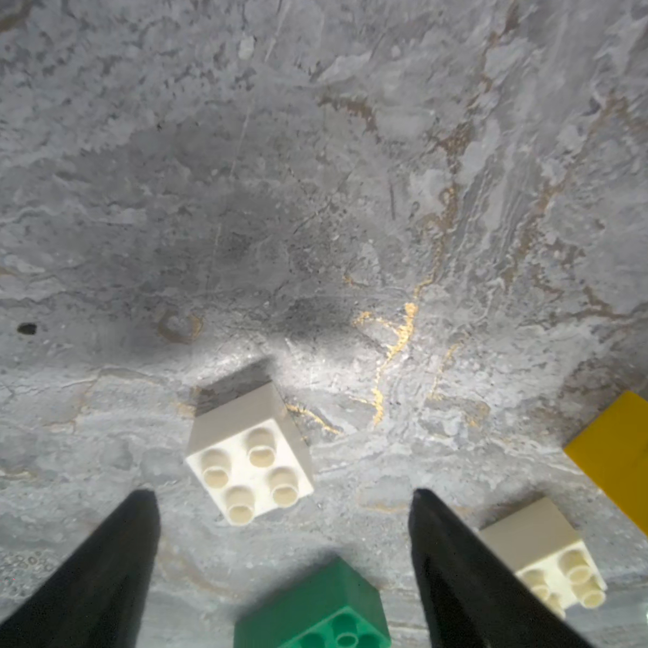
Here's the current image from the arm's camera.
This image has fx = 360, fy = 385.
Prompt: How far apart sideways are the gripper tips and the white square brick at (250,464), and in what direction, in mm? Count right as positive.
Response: -11

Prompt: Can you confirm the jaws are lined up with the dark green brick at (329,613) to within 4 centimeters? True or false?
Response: False.

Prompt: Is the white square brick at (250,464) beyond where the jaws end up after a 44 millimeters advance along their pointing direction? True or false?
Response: False.

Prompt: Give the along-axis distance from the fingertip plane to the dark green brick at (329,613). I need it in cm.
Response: 1.6

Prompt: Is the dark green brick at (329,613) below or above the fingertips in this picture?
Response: Below.

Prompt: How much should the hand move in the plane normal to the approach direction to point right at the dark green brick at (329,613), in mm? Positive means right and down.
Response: (18, 81)

